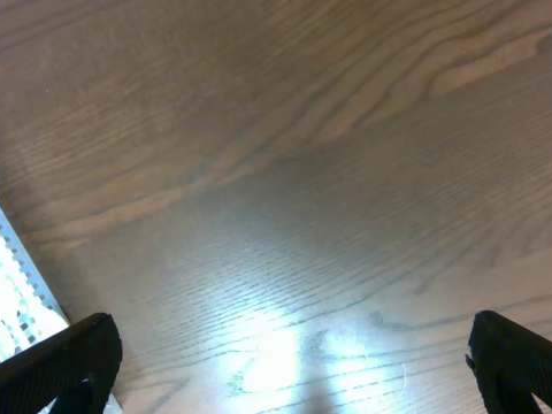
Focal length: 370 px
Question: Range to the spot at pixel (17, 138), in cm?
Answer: About 37.6 cm from the camera.

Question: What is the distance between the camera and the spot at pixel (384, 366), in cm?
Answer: Looks like 39.4 cm.

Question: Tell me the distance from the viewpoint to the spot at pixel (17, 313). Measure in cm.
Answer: Roughly 39.0 cm.

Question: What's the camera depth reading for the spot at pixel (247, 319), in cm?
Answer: Maybe 39.4 cm.

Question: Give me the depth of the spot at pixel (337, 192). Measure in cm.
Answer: Around 36.3 cm.

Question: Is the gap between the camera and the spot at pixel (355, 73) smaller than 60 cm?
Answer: yes

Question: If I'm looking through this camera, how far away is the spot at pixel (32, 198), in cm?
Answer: Approximately 38.6 cm.

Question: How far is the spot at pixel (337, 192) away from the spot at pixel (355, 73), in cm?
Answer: I get 11.3 cm.

